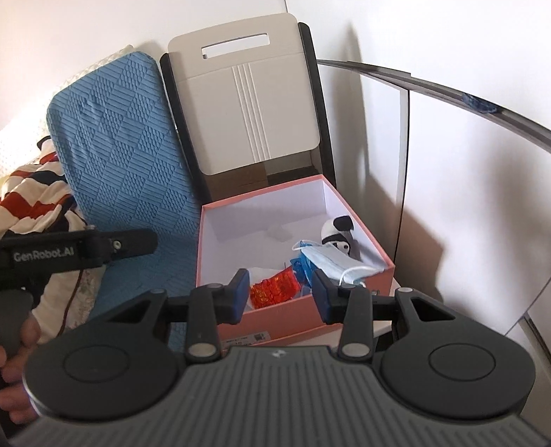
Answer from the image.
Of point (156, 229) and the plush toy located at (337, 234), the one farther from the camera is point (156, 229).
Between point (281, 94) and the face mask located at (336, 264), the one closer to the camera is the face mask located at (336, 264).
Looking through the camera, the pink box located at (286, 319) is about 0.353 metres away.
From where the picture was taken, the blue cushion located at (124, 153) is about 0.538 metres away.
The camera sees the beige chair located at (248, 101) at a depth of 0.528 metres.
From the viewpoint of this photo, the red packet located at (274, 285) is 0.469 metres away.
